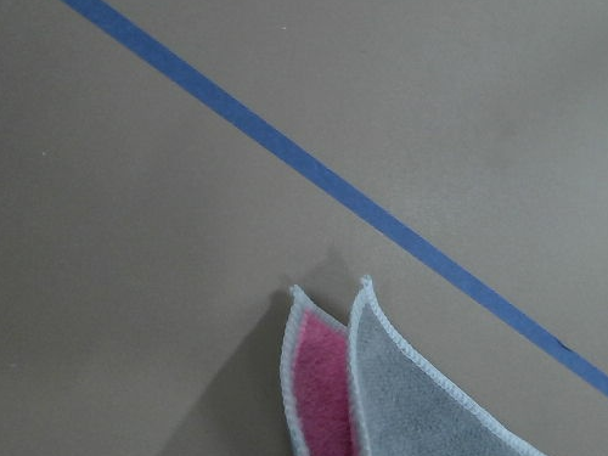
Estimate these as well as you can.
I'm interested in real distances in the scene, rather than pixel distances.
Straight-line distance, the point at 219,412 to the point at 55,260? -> 79 millimetres
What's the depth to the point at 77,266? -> 196 millimetres
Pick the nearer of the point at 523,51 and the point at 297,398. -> the point at 297,398
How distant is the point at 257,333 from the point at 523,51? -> 215 millimetres
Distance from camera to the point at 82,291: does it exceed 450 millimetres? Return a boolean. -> false
